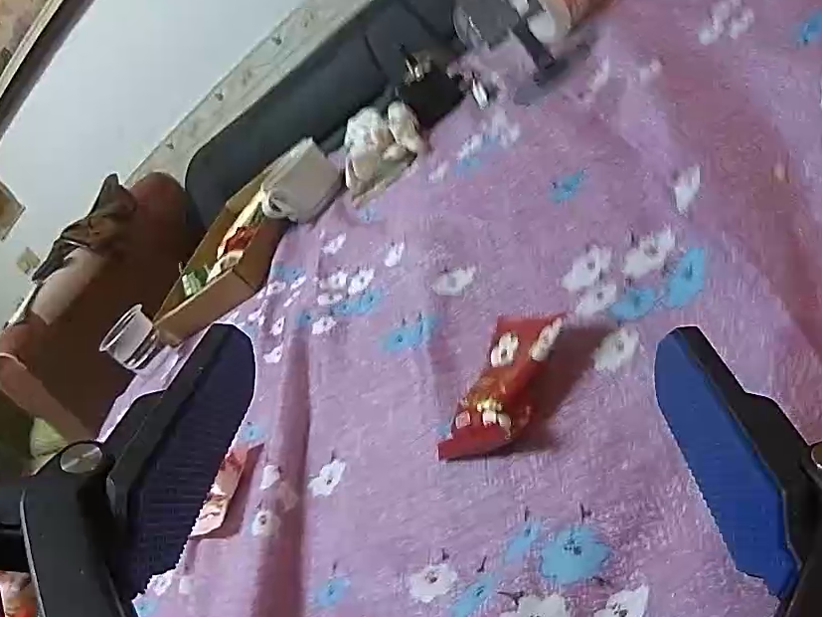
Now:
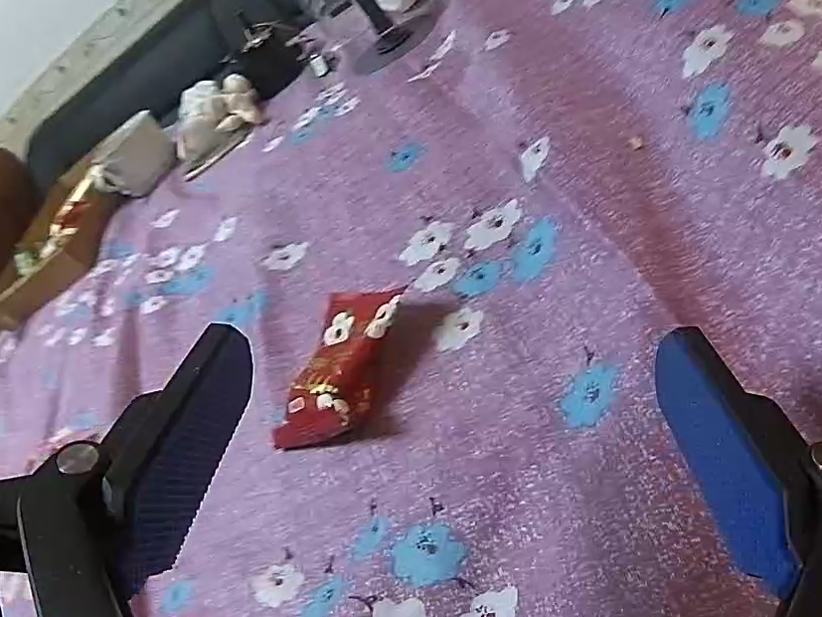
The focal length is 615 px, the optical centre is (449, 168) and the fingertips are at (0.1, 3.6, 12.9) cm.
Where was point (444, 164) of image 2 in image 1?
[605, 193]
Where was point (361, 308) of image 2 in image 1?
[525, 331]
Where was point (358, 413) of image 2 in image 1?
[519, 428]
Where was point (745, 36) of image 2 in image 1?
out of view
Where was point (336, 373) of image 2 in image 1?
[501, 391]
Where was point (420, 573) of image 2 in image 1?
[565, 572]
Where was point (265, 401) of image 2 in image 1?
[432, 415]
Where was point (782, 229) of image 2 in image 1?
out of view
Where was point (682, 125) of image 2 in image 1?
[821, 158]
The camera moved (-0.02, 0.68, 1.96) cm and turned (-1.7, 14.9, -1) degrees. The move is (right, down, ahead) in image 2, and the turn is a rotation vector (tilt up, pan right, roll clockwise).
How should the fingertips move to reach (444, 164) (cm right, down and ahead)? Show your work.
In image 1: (605, 193)
Lens distortion: too large to triangulate
Depth ≈ 30.9 cm
Right of the camera = (x − centre x) × depth / focal length = (444 − 449) × 30.9 / 615 = -0.3 cm
Down from the camera = (y − centre y) × depth / focal length = (164 − 168) × 30.9 / 615 = -0.2 cm
From the fingertips = (right, down, depth) − fingertips = (-0.3, -0.2, 30.9) − (0.1, 3.6, 12.9) = (-0.4, -3.8, 18.0) cm
If I closed now, would that point be between the fingertips? no
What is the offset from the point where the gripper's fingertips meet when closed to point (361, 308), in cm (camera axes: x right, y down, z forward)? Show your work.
In image 1: (525, 331)
Lens distortion: small
Corrected for the turn = (525, 331) rotated by (1.7, -14.9, 1) degrees = (361, 312)
Parallax in y = 312 − 308 = 4 px, too small to triangulate
Depth ≈ 23.6 cm
Right of the camera ≈ -3.5 cm
Down from the camera ≈ 5.5 cm
From the fingertips = (right, down, depth) − fingertips = (-3.5, 5.5, 23.6) − (0.1, 3.6, 12.9) = (-3.6, 1.9, 10.7) cm
If I closed now, would that point be between the fingertips? no
